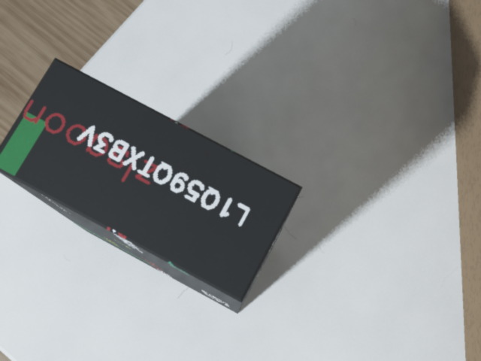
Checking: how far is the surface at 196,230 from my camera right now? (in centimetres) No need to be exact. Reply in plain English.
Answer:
About 21 centimeters.
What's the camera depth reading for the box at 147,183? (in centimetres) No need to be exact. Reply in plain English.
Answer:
I'd say 21 centimeters.
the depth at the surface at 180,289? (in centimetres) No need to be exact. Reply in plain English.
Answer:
36 centimeters or so.
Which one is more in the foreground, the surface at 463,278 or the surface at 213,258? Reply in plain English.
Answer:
Closer: the surface at 213,258
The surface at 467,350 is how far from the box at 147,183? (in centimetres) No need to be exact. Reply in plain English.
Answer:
I'd say 21 centimeters.
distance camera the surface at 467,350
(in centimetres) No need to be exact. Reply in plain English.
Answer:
Estimated at 35 centimeters.
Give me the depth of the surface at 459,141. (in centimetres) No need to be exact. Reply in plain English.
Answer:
Estimated at 37 centimeters.
